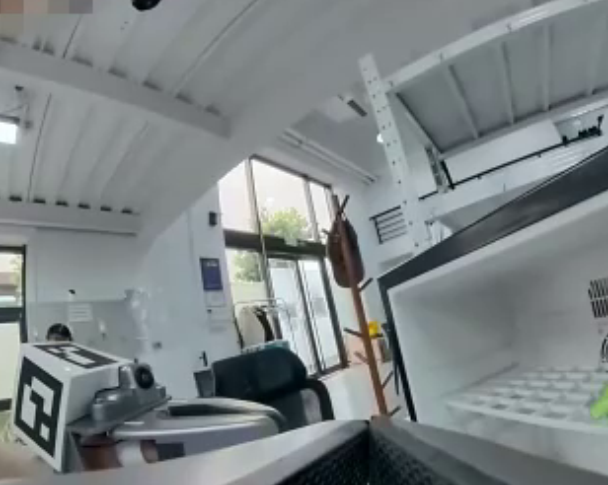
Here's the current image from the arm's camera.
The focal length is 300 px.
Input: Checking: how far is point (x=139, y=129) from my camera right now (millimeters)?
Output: 2150 millimeters
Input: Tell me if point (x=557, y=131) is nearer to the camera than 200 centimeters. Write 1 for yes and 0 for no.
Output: 0
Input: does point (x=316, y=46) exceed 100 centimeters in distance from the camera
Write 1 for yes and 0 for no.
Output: 1
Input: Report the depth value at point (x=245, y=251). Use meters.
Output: 4.534 meters
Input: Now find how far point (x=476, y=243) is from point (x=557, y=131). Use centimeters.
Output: 627.9 centimeters
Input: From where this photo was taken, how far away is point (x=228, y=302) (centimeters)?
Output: 393.1 centimeters
